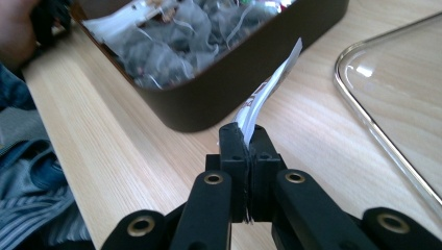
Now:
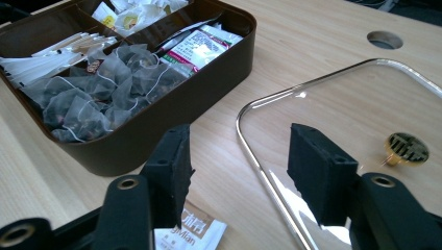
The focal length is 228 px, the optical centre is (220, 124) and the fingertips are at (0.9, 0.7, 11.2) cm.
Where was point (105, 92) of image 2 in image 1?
[183, 39]
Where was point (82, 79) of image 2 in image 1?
[158, 32]
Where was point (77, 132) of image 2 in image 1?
[158, 80]
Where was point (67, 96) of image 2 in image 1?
[145, 47]
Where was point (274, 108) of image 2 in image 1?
[385, 52]
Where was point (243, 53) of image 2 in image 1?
out of view
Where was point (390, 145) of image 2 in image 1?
out of view
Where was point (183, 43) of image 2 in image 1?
out of view
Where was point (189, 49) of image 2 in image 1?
out of view
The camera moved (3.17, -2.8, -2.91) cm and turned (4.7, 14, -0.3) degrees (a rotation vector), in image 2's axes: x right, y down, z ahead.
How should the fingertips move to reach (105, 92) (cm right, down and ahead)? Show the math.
Same point in image 1: (183, 39)
Lens distortion: small
Corrected for the turn = (183, 39) rotated by (-4.7, -14, 0.3) degrees = (125, 54)
Shift in y = 54 − 92 = -38 px
Pixels from centre = 54 − 124 = -70 px
Depth = (focal length × move down − pixels from centre × move ahead) ÷ shift = (228 × (-2.8) − (-70) × (-2.91)) ÷ (-38) = (-638.4 − 203.7) ÷ (-38) = -842.1 ÷ (-38) = 22.2 cm
Right of the camera = (x − centre x) × depth ÷ focal length = (105 − 220) × 22.2 ÷ 228 = -11.2 cm
Down from the camera = (y − centre y) × depth ÷ focal length = (92 − 124) × 22.2 ÷ 228 = -3.1 cm
From the fingertips = (right, down, depth) − fingertips = (-11.2, -3.1, 22.2) − (0.9, 0.7, 11.2) = (-12.1, -3.8, 11.0) cm
Between the fingers? no
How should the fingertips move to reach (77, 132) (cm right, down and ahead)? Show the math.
Same point in image 1: (158, 80)
Lens distortion: small
Corrected for the turn = (158, 80) rotated by (-4.7, -14, 0.3) degrees = (94, 95)
Shift in y = 95 − 132 = -37 px
Pixels from centre = 95 − 124 = -29 px
Depth = (focal length × move down − pixels from centre × move ahead) ÷ shift = (228 × (-2.8) − (-29) × (-2.91)) ÷ (-37) = (-638.4 − 84.39) ÷ (-37) = -722.79 ÷ (-37) = 19.5 cm
Right of the camera ≈ -12.4 cm
Down from the camera ≈ 0.7 cm
From the fingertips = (right, down, depth) − fingertips = (-12.4, 0.7, 19.5) − (0.9, 0.7, 11.2) = (-13.3, 0.0, 8.3) cm
Between the fingers? no
